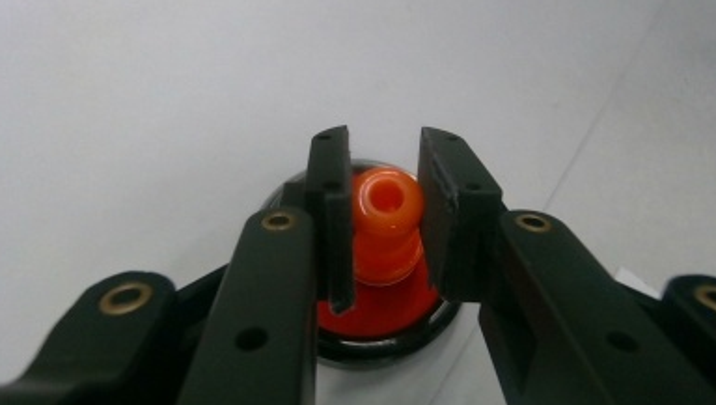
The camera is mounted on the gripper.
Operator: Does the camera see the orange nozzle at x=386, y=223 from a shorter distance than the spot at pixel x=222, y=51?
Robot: yep
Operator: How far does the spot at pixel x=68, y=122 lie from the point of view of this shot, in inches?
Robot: approximately 6 inches
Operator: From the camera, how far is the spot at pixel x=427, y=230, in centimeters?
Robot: approximately 9 centimeters
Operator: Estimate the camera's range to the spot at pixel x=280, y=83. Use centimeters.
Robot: approximately 18 centimeters
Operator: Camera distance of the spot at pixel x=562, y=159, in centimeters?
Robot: approximately 17 centimeters
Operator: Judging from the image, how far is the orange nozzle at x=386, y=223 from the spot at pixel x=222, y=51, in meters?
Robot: approximately 0.14 meters
